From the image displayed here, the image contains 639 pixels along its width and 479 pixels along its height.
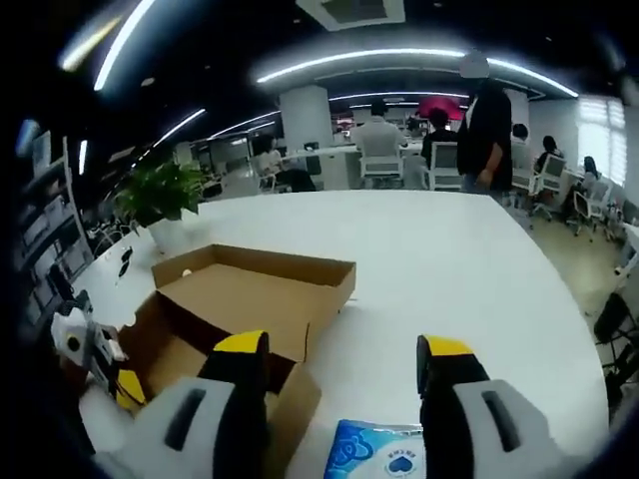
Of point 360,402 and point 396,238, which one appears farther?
point 396,238

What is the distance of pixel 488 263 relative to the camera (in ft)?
1.112

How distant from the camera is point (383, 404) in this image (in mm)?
172

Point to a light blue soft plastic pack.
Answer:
(374,451)

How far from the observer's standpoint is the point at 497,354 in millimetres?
182

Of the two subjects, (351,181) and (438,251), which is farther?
(351,181)

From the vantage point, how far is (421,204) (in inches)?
25.41

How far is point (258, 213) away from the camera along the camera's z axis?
764 mm

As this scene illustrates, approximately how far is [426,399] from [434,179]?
2.229 metres

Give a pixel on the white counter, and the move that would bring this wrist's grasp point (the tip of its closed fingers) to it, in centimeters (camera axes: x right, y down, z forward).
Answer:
[439,259], offset (19.6, -2.2, 25.3)

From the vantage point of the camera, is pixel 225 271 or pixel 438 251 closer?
pixel 225 271

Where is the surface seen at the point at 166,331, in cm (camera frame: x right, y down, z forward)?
(-29.3, 15.4, 24.9)

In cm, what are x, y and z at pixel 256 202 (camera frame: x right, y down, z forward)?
(-37.1, -19.2, 91.8)

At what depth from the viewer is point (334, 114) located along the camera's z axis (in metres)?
4.055

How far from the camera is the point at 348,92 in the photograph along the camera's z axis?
368.9 cm

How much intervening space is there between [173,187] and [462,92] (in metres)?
5.184

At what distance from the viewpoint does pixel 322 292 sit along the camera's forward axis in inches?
10.77

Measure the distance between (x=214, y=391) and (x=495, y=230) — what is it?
0.624 m

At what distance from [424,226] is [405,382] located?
0.410 meters
